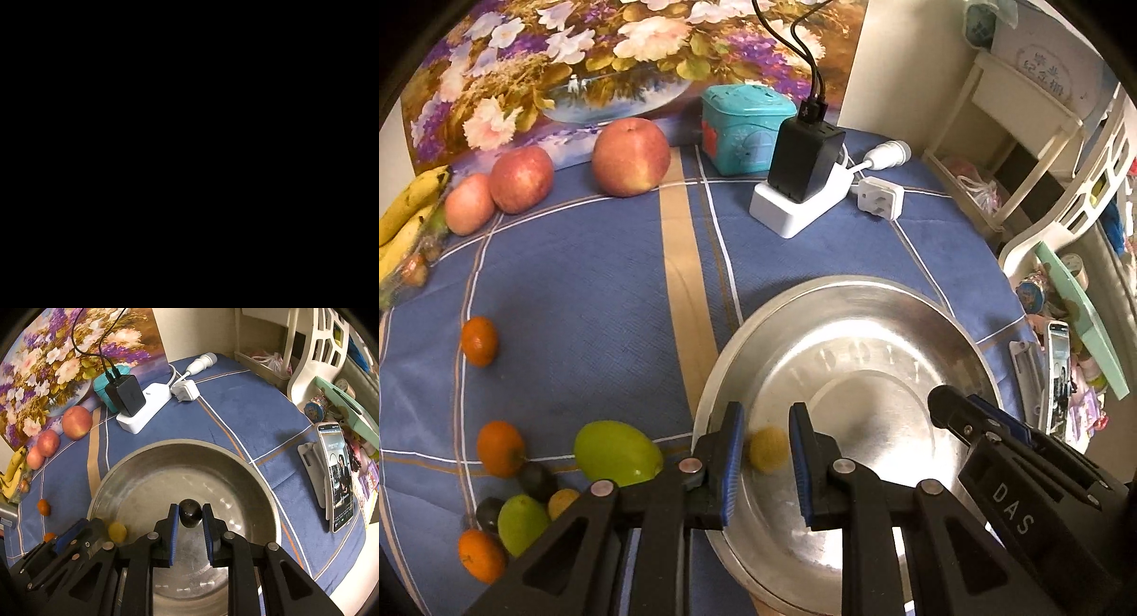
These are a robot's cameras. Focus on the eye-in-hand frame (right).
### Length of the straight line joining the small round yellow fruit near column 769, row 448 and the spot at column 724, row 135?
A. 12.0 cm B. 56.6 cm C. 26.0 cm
C.

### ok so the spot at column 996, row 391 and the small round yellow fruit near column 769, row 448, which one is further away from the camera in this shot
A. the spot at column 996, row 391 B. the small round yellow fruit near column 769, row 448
A.

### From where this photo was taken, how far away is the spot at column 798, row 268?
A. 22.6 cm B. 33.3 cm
A.

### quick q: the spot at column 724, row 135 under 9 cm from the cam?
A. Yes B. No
B.

